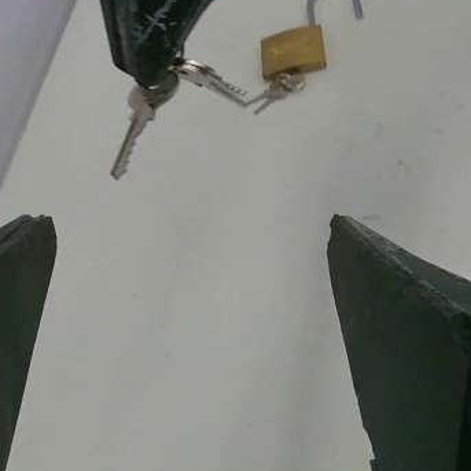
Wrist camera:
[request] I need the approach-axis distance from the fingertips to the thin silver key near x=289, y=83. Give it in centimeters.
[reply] 34.4 cm
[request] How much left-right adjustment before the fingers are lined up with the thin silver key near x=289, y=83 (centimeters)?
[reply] right: 10.1 cm
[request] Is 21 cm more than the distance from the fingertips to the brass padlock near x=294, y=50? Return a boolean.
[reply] false
